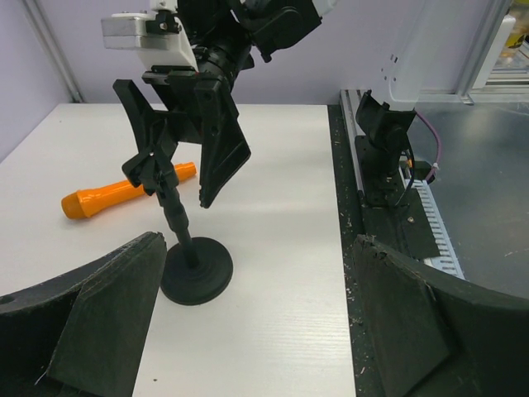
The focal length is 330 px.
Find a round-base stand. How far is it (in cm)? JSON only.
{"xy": [188, 285], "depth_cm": 45.1}
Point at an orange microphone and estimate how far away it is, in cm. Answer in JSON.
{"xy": [81, 204], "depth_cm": 53.1}
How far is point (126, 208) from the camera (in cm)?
57.3
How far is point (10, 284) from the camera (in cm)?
47.6
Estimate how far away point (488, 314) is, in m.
0.061
